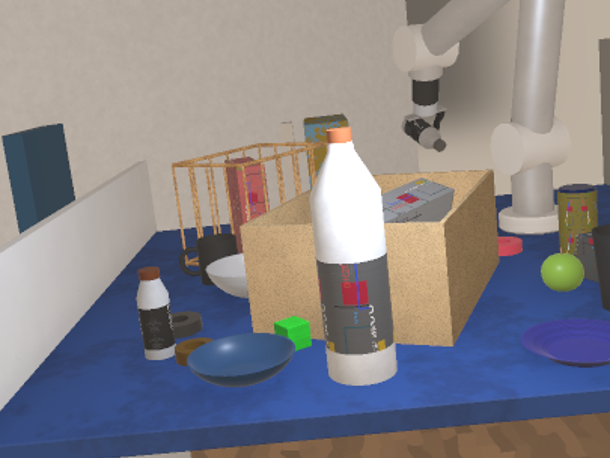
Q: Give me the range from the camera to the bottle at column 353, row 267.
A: About 89.8 cm.
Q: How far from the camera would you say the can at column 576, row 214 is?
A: Around 132.9 cm.
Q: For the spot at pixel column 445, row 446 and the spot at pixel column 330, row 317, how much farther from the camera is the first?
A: Something like 138.4 cm.
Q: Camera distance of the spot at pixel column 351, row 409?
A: The spot at pixel column 351, row 409 sits about 87.3 cm away.
